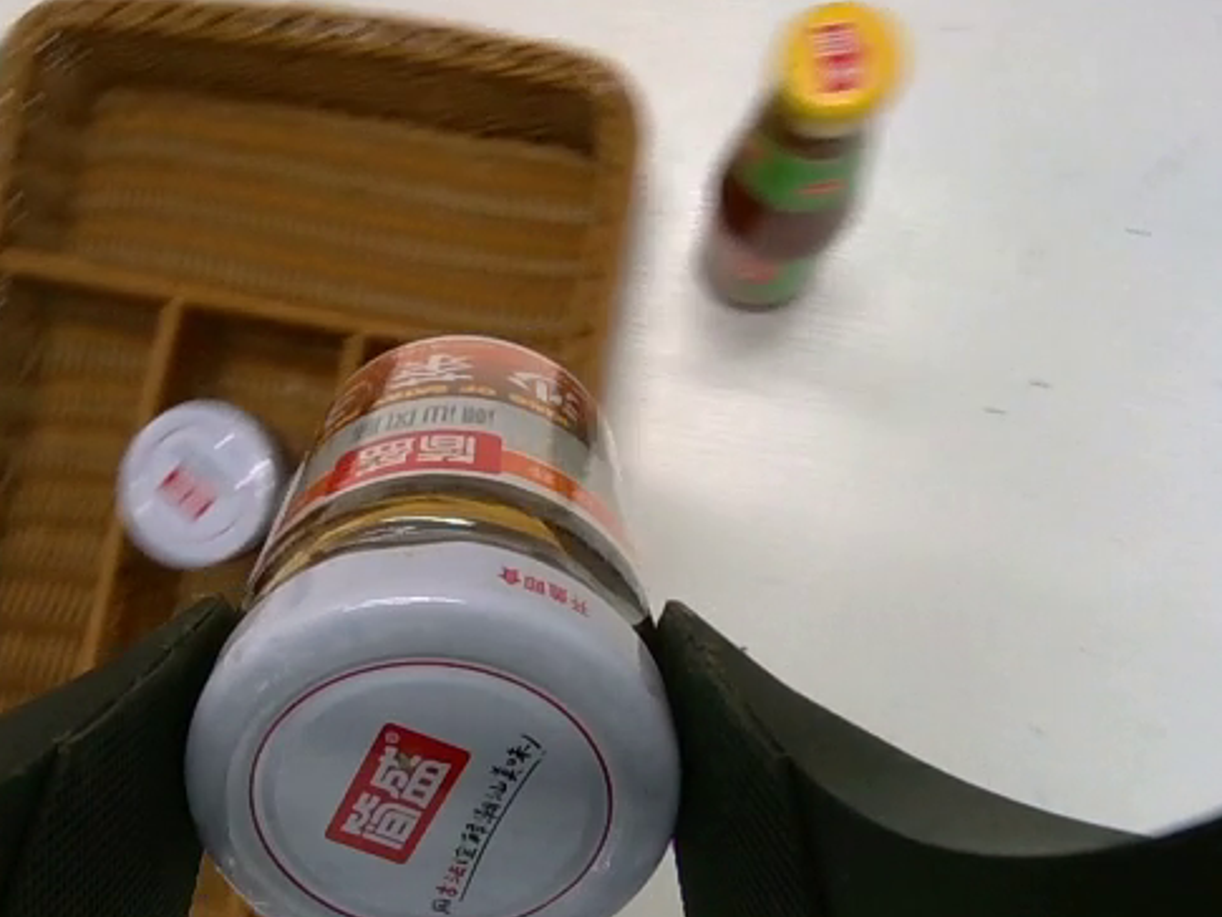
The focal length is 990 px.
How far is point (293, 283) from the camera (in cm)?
47.2
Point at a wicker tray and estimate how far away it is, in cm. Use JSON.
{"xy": [238, 200], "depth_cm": 47.7}
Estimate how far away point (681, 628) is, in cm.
12.9
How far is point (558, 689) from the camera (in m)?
0.110
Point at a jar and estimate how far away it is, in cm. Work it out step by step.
Position in the image: (432, 757)
Edge pixels: (198, 706), (645, 614)
Size in pixels = sqrt((645 - 198)^2 + (706 - 614)^2) = 456 px
Actual size ≈ 5.5 cm
Distance = focal length * actual size / size in pixels = 990 * 5.5 / 456 = 11.9 cm
